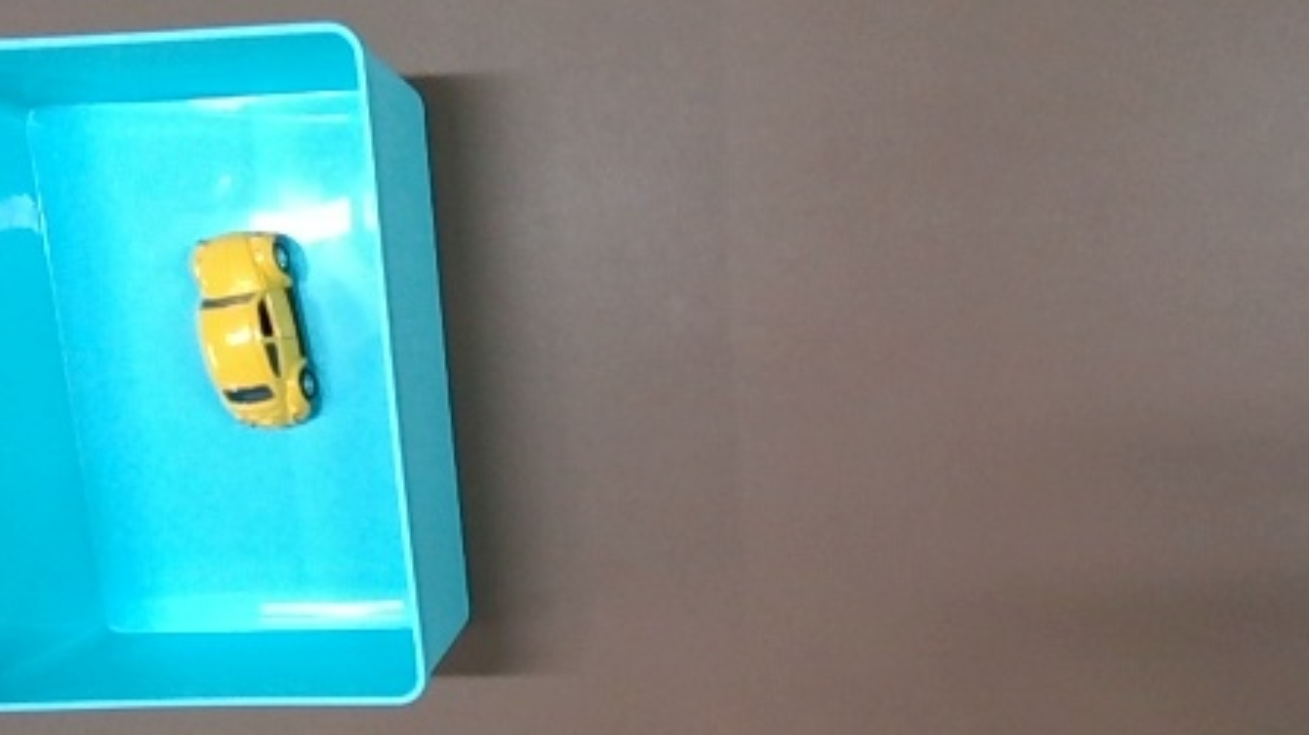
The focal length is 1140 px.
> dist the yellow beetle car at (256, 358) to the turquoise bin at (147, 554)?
approximately 6.1 inches
